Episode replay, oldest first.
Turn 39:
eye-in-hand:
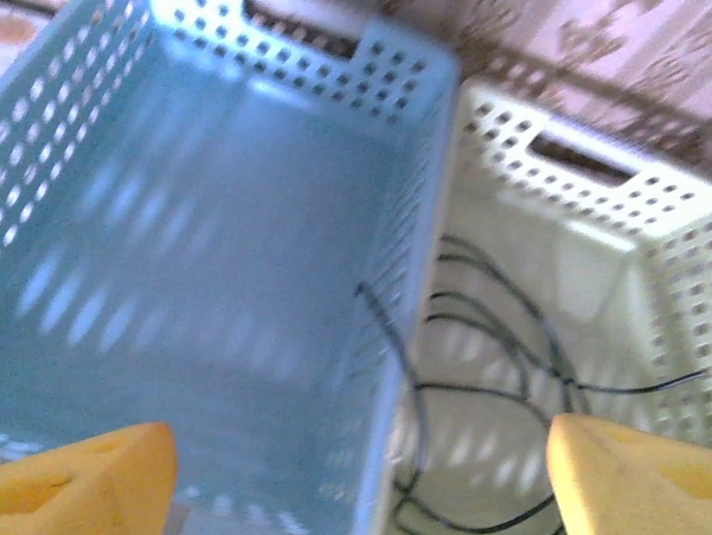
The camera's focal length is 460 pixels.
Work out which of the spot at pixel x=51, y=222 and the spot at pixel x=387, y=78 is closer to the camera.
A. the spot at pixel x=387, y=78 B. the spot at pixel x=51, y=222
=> B
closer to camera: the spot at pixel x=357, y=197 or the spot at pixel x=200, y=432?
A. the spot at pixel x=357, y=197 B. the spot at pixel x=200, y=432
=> B
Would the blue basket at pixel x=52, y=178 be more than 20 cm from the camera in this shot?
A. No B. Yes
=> B
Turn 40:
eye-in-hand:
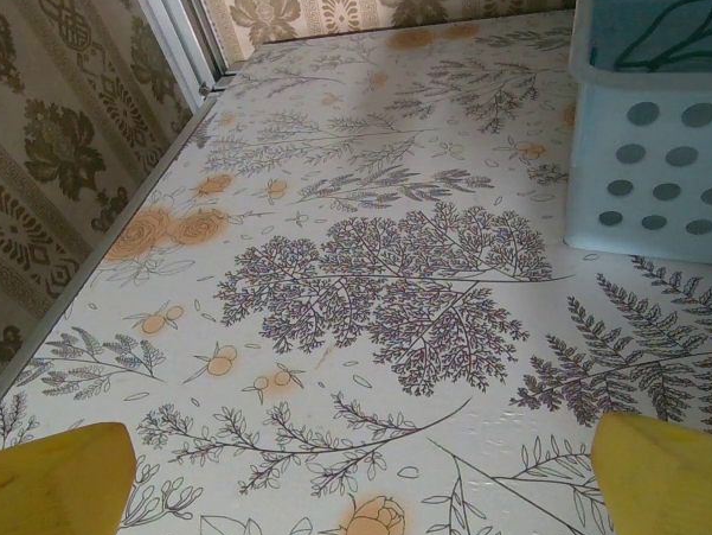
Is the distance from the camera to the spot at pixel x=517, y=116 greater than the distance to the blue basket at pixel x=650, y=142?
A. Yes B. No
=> A
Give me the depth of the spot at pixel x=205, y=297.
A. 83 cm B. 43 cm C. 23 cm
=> C
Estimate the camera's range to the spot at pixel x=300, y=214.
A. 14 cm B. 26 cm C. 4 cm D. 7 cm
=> B
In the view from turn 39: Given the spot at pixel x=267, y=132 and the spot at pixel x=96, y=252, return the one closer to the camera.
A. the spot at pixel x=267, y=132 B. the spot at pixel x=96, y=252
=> B
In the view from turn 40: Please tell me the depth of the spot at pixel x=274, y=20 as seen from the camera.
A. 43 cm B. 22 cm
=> A
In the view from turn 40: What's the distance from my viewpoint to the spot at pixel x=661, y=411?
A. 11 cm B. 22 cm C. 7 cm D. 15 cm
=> D
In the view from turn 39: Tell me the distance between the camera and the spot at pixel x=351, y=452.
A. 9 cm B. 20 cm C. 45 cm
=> B
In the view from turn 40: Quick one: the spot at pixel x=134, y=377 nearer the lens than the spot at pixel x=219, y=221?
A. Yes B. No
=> A
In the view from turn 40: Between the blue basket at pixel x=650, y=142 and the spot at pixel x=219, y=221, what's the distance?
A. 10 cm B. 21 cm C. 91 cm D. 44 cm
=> B
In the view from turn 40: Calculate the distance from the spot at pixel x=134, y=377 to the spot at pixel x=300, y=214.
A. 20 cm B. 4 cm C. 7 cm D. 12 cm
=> D
